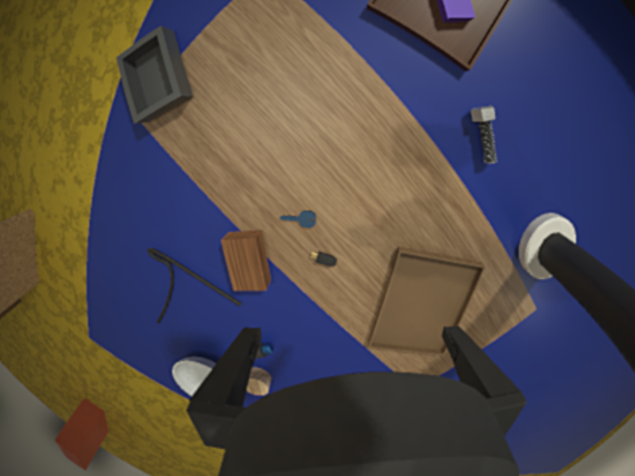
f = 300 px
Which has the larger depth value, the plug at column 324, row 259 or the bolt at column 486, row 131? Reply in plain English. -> Looks like the plug.
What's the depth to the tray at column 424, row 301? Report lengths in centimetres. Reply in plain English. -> The tray at column 424, row 301 sits about 37.0 centimetres away.
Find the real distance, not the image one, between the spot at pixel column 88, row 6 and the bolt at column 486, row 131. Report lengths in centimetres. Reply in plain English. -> Roughly 170.9 centimetres in a straight line.
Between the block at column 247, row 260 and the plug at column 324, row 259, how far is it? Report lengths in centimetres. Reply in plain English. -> Somewhere around 9.1 centimetres.
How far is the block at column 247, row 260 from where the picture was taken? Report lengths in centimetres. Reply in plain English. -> The depth is 34.4 centimetres.
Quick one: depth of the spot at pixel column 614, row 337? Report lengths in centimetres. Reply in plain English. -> Around 15.7 centimetres.
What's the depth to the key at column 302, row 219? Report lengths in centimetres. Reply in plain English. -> 34.3 centimetres.
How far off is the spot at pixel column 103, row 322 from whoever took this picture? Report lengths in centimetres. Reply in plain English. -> Roughly 46.6 centimetres.
